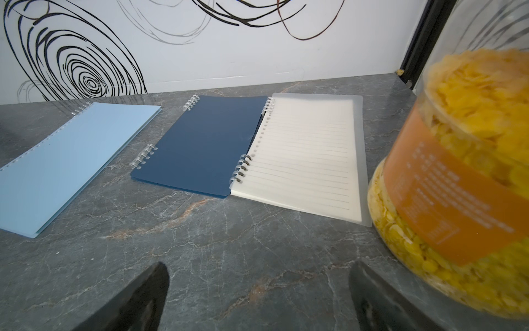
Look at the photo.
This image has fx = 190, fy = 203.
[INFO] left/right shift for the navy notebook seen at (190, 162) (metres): left by 0.10
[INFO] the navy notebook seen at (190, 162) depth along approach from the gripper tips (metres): 0.18
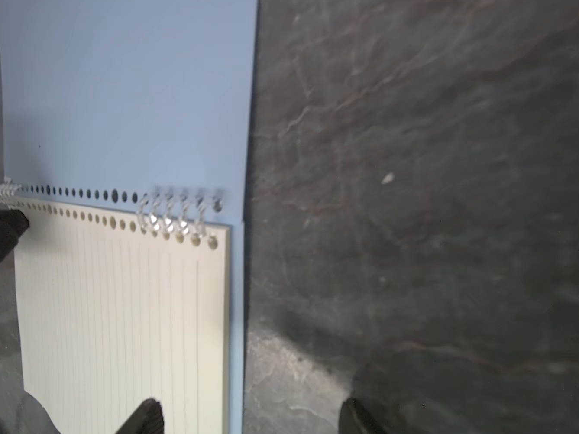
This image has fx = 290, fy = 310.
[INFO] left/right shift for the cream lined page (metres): left by 0.07
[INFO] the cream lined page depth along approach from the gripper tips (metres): 0.07
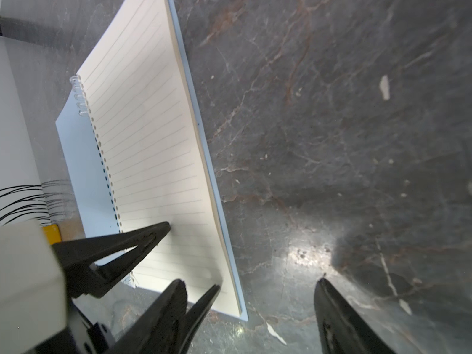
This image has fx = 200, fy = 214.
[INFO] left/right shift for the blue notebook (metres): left by 0.12
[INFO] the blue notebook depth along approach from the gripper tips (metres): 0.14
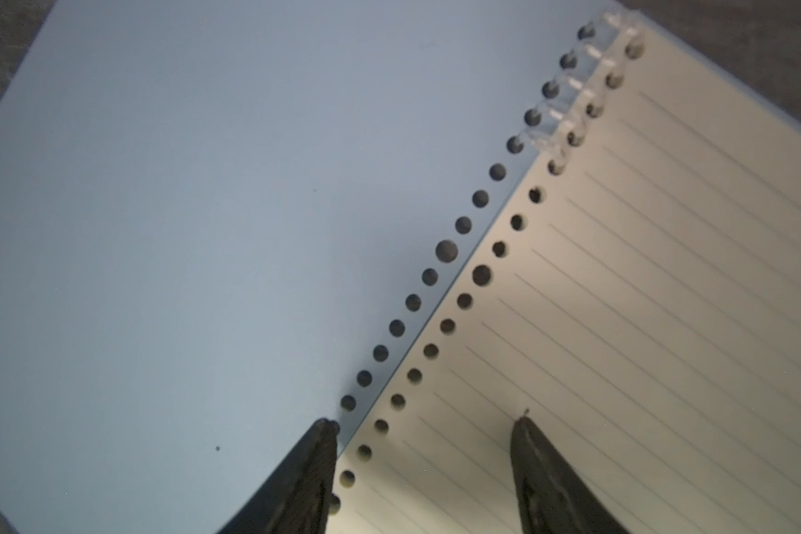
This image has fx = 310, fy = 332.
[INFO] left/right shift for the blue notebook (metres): left by 0.04
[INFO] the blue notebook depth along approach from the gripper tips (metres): 0.04
